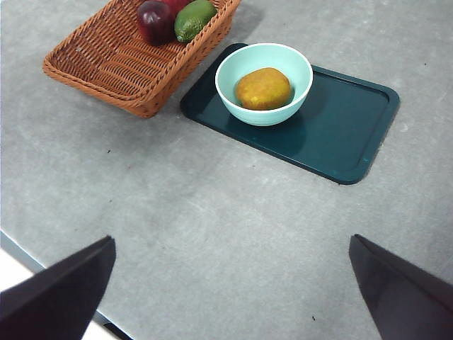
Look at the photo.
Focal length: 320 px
**Question:** How wide must the gripper open to fit around the bowl? Use centimeters. Round it.
**Answer:** 12 cm

**Question:** closer one? the dark red-purple fruit at (156,20) / the tray
**Answer:** the tray

**Question:** How far are the dark red-purple fruit at (156,20) and the bowl at (231,70) from each other? Use centimeters. Round it.
**Answer:** 15 cm

**Question:** Need depth of the bowl from the camera. Use centimeters. Round it.
**Answer:** 43 cm

